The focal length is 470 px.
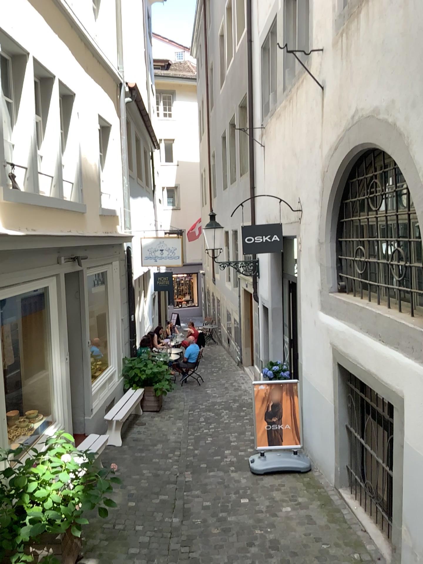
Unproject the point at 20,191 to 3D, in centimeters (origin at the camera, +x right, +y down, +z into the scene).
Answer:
(-199, -92, 487)

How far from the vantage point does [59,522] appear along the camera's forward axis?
385cm

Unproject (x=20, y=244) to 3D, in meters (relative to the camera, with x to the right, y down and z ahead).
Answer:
(-1.85, -0.34, 4.53)

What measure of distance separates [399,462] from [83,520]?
2657 millimetres

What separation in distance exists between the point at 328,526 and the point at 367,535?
15.6 inches

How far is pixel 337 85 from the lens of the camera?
15.1ft

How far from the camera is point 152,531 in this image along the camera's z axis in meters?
4.64

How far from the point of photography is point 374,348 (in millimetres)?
4180

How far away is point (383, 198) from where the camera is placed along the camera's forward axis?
166 inches

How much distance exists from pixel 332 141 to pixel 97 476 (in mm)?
3905

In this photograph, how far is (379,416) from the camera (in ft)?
13.9

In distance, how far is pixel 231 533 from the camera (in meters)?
4.59

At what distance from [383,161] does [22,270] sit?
371 centimetres

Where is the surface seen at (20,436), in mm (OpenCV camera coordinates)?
(-1954, 1582, 4785)

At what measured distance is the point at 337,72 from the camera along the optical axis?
15.1ft

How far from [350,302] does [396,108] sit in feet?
6.70

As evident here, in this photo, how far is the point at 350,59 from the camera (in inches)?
168
